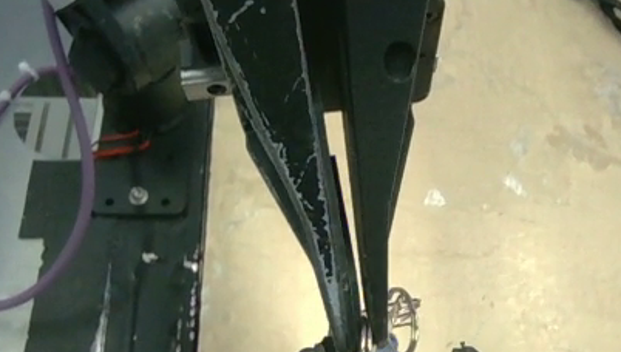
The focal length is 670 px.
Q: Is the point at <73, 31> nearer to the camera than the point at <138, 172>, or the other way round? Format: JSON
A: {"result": "point at <73, 31>"}
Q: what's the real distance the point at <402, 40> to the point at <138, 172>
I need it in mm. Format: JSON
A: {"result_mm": 413}
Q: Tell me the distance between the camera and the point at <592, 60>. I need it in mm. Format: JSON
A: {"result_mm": 615}
